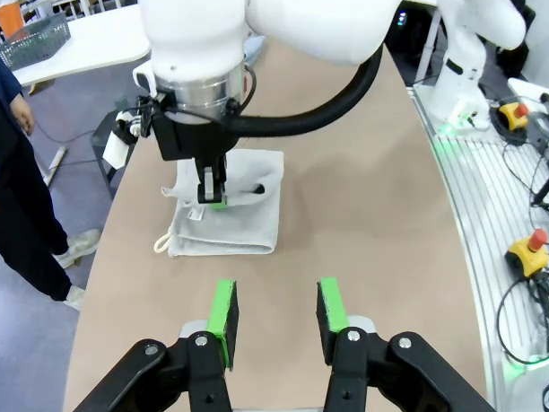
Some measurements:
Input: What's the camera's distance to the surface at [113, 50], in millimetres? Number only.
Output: 930
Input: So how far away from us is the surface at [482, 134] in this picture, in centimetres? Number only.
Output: 82.3
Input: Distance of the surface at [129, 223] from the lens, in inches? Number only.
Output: 20.1
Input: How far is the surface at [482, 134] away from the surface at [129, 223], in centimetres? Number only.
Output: 95.1
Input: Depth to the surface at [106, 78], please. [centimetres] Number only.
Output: 240.8
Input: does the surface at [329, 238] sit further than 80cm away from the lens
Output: Nope
